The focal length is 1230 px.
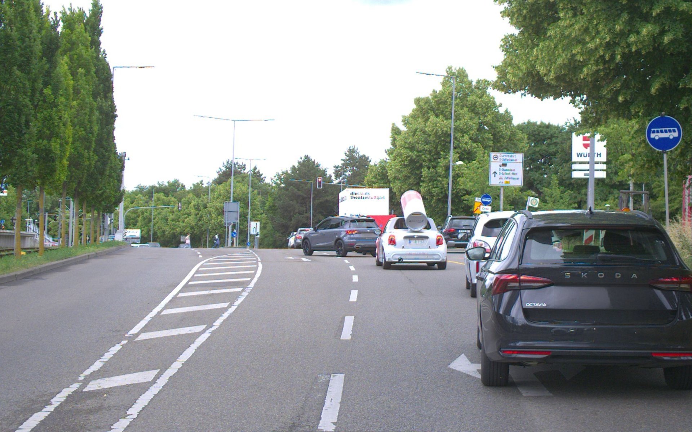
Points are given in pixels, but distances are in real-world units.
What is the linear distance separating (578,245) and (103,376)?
14.6ft

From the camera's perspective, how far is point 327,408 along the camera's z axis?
9228mm

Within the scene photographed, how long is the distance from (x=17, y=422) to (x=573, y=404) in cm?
412

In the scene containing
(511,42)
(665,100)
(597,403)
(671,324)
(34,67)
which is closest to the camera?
(671,324)

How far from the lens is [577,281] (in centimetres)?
891

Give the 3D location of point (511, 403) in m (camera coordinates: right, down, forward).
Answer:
(1.29, 1.47, 9.50)

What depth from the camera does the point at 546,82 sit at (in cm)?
2406

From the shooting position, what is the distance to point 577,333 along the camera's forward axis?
8.93 metres

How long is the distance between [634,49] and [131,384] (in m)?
13.2

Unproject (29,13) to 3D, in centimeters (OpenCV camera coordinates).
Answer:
(-768, -481, 3017)

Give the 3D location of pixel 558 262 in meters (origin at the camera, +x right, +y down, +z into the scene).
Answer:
(1.57, 0.37, 9.02)

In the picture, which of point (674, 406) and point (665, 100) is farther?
point (665, 100)

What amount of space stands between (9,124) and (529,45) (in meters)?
13.6

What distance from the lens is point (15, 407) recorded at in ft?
30.5

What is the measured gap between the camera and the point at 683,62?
844 inches

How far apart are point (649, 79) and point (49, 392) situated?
566 inches

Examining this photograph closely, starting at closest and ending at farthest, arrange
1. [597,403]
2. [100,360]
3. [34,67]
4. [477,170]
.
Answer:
1. [597,403]
2. [100,360]
3. [34,67]
4. [477,170]

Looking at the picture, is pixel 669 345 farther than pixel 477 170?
No

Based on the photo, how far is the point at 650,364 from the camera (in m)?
8.91

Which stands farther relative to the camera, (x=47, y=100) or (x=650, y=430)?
(x=47, y=100)

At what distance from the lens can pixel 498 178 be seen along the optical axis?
2564 inches

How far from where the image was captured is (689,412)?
9.08 metres

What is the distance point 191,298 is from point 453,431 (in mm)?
12586
